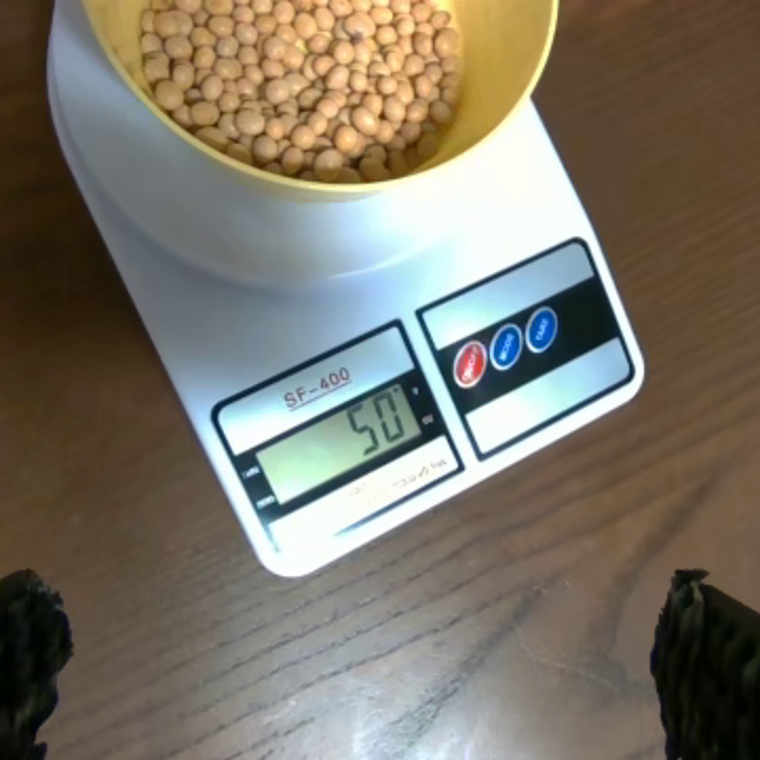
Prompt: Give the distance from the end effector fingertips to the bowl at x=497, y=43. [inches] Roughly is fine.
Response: 7 inches

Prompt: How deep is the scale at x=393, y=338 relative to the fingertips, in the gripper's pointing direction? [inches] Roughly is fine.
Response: 5 inches

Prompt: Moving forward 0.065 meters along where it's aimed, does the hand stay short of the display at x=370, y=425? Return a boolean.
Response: True

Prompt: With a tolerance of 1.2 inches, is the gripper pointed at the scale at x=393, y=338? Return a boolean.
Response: True

